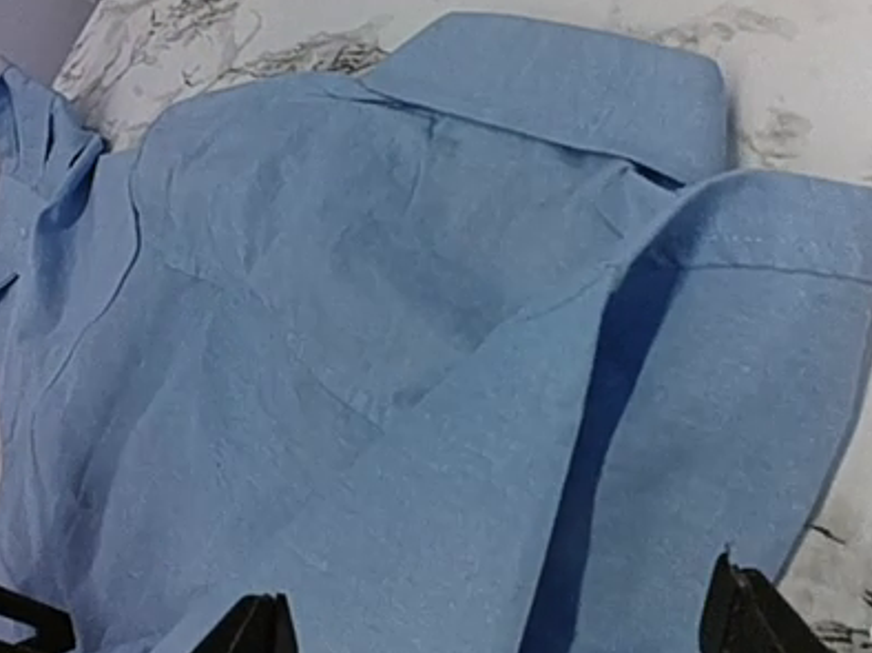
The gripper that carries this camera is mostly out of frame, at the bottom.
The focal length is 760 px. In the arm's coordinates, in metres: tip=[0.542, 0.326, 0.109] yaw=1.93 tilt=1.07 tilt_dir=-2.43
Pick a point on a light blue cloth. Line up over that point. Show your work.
Light blue cloth: at (434, 346)
Going straight down, the gripper lands at: (664, 624)
Offset right in the image ≈ -0.055 m
Offset up in the image ≈ 0.076 m
Image right, in the arm's axes = (cos(yaw), sin(yaw)) = (cos(1.93), sin(1.93)) = (-0.352, 0.936)
Image up, in the arm's axes = (-sin(yaw), cos(yaw)) = (-0.936, -0.352)
Move = offset right × image right + offset up × image up = -0.055 × (-0.352, 0.936) + 0.076 × (-0.936, -0.352) = (-0.052, -0.078) m
New position = tip + move = (0.542, 0.326) + (-0.052, -0.078) = (0.490, 0.248) m
Distance to move = √((-0.052)² + (-0.078)²) = 0.094 m
Lined up before the move (within 0.02 m)? 0.094 ≥ 0.02, so no
